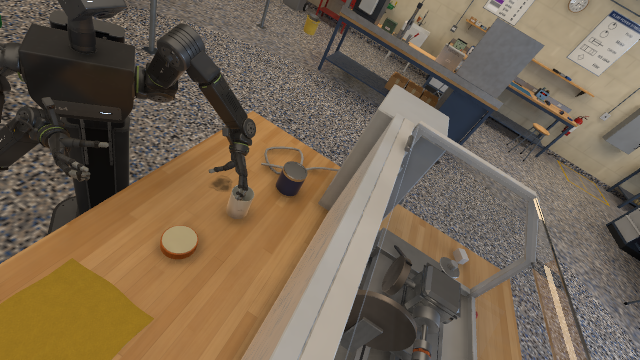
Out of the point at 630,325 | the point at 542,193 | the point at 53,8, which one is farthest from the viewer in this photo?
the point at 542,193

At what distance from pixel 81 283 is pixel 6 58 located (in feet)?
2.12

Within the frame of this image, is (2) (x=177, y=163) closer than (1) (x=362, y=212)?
No

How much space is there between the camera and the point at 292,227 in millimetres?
1205

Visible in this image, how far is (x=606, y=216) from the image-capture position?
5.65 meters

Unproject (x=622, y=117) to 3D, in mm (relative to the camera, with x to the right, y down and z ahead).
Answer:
(6118, -1264, 6076)

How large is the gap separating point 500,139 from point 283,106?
492.7 centimetres

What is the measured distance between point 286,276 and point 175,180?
0.55m

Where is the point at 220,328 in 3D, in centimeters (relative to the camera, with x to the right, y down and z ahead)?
(-28.2, 42.1, 85.1)

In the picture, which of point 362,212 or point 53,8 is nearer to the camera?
point 362,212

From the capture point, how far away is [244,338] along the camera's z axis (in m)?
0.86

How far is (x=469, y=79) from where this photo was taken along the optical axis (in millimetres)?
4264

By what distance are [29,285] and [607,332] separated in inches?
184.60

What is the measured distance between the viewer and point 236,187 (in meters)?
1.10

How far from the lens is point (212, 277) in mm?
940

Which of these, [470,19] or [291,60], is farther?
[470,19]

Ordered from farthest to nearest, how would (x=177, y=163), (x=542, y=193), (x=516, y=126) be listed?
(x=516, y=126)
(x=542, y=193)
(x=177, y=163)

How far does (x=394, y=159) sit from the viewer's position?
76.1 centimetres

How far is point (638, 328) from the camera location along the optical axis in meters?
3.48

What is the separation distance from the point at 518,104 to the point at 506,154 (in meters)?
1.69

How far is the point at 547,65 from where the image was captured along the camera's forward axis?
609.9cm

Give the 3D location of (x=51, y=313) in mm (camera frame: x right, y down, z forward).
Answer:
(-648, 322, 725)

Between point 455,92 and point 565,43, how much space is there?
136.89 inches
